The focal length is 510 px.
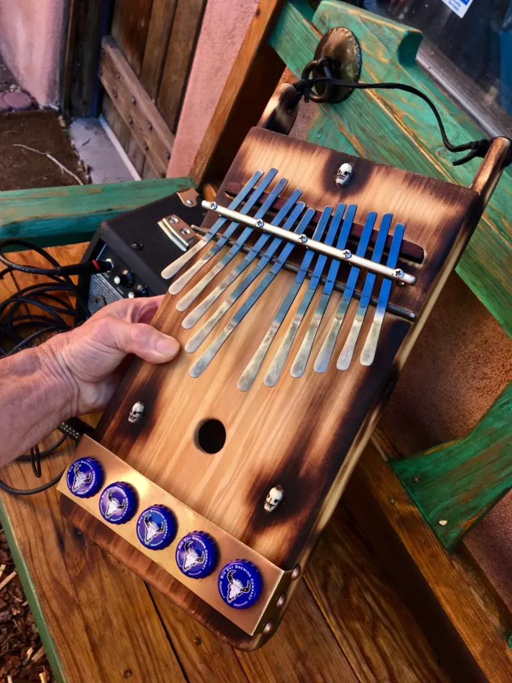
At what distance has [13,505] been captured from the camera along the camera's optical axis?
79cm

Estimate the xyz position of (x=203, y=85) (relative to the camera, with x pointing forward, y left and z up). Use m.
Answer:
(1.44, 0.15, 0.72)

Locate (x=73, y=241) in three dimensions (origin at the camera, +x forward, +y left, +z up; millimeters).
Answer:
(1077, 385, 212)

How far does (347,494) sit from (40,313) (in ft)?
2.22

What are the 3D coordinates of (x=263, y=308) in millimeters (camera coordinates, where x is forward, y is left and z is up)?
(614, -9, 40)

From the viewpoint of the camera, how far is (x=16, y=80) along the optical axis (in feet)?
7.99

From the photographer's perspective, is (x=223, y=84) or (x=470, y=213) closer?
(x=470, y=213)

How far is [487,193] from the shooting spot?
0.58 m

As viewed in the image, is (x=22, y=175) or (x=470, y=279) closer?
(x=470, y=279)

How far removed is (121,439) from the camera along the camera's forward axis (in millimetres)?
623

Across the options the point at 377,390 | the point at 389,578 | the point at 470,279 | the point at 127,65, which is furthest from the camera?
the point at 127,65

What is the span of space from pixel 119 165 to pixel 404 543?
2042mm

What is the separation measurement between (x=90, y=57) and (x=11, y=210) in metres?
1.54

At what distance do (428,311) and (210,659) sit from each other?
0.55 m

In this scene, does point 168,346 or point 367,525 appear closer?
point 168,346

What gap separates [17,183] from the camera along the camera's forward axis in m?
2.08

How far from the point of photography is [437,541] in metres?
0.77

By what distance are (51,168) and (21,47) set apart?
63 cm

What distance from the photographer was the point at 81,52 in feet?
6.95

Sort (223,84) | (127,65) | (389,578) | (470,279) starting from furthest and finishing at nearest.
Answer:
(127,65) → (223,84) → (389,578) → (470,279)

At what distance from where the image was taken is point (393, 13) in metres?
0.94

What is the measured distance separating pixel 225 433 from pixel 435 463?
0.34 metres

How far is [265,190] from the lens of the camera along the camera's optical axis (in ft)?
2.20
